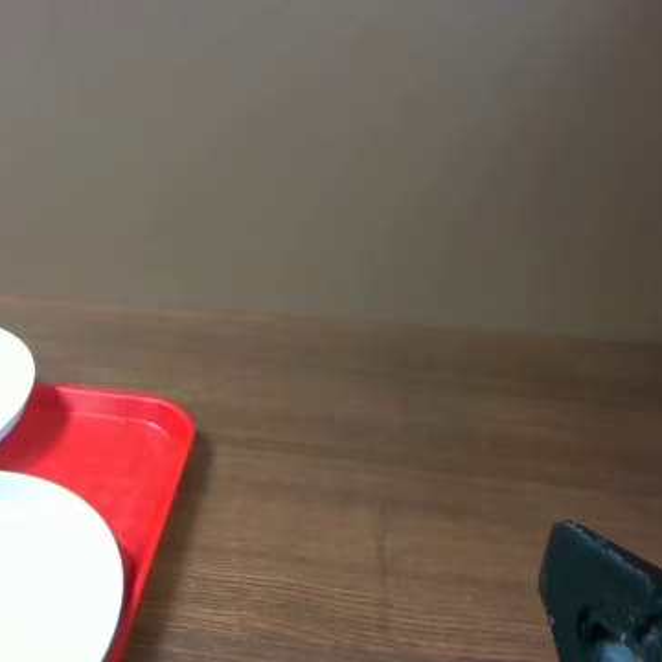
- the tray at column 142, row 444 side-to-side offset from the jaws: left: 0.08m
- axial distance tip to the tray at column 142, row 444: 0.27m
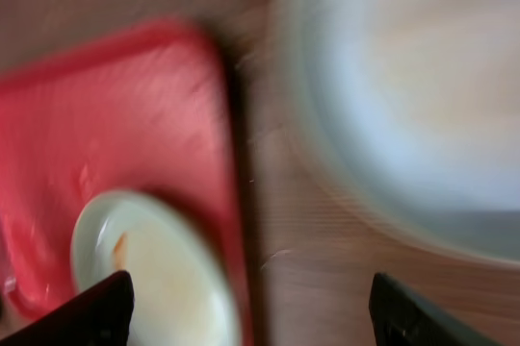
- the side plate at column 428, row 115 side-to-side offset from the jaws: right: 0.08m
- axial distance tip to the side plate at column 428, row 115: 0.07m
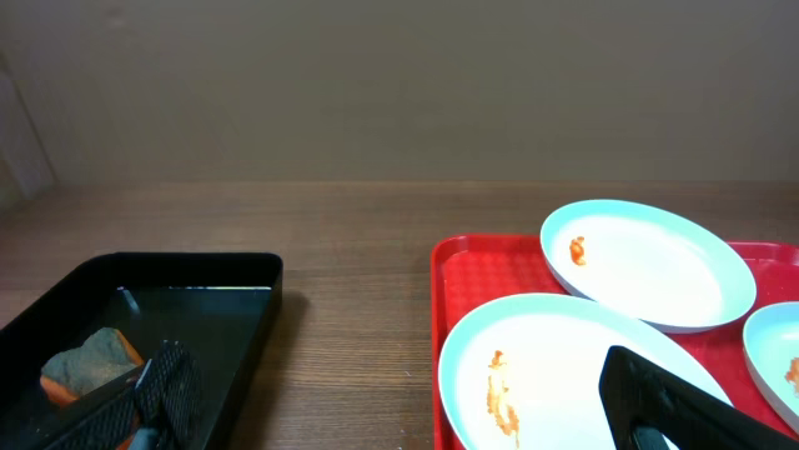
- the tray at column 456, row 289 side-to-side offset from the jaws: right: 0.05m
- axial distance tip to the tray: 0.25m
